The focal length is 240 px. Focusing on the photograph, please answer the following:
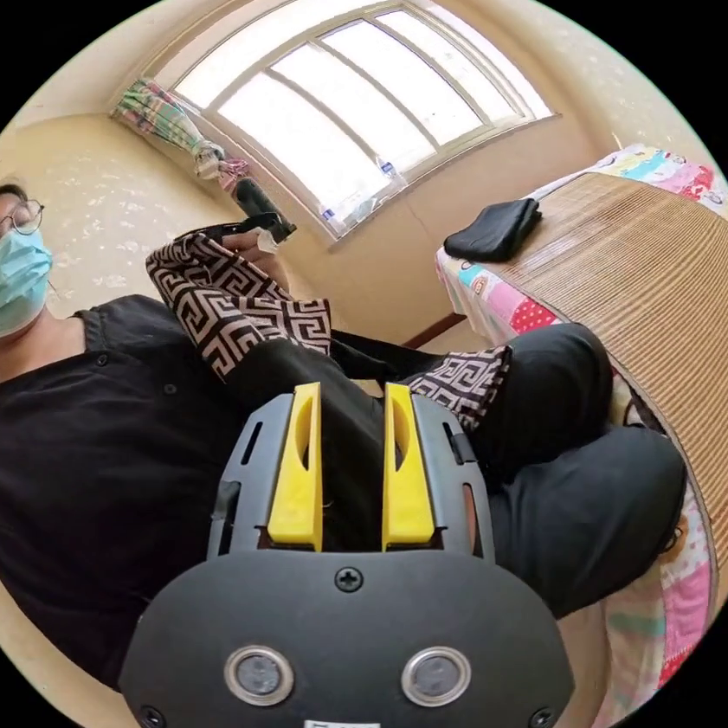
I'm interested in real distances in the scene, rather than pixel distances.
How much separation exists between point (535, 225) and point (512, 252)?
22.6 cm

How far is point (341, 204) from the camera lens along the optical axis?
5.002 feet

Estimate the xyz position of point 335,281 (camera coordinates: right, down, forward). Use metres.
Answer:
(-0.201, -0.603, 1.707)

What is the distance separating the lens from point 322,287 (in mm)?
1737

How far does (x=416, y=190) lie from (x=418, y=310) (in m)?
0.847

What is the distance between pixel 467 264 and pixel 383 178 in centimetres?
111.5

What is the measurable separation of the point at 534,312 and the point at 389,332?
1.444 metres

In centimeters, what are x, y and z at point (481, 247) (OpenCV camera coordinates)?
(40.5, -40.6, 73.2)

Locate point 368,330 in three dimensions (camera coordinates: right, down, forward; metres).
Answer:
(0.036, -0.270, 1.914)

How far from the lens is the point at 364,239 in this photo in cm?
153.5

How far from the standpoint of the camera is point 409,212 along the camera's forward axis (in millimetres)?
1420

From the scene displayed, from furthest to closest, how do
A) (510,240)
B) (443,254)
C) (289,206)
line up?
(289,206) → (443,254) → (510,240)

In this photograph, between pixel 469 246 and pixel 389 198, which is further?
pixel 389 198

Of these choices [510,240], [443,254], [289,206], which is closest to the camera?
[510,240]

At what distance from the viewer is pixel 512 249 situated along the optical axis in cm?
65.9

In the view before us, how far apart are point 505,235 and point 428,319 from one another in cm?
114.7

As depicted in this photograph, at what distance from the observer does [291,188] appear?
142.4 centimetres

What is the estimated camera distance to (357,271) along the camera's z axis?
1660 mm

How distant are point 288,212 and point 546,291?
1592 mm

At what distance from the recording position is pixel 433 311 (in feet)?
5.778

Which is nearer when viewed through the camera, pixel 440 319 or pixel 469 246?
pixel 469 246

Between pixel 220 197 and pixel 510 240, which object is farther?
pixel 220 197

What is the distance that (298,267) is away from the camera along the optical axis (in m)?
1.650
